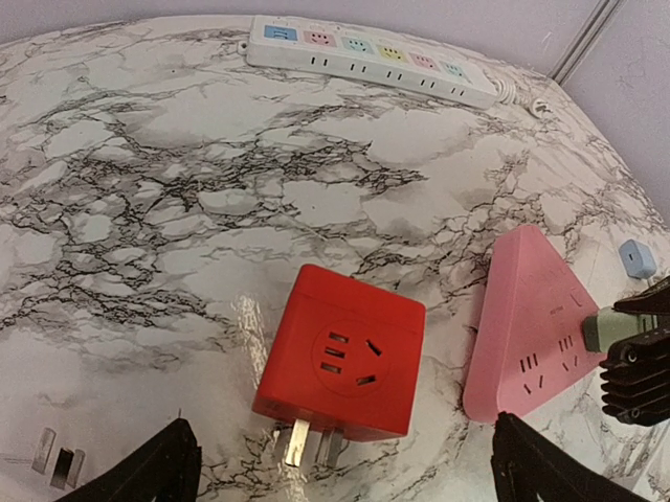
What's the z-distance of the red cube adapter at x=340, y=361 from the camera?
0.128 meters.
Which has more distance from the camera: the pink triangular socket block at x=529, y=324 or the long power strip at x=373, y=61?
The long power strip.
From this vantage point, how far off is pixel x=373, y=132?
0.305 meters.
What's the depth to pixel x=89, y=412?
0.135 meters.
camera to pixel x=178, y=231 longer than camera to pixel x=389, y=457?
Yes.
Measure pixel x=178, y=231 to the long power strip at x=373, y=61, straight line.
0.265 meters.
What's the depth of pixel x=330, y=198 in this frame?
0.249 meters.
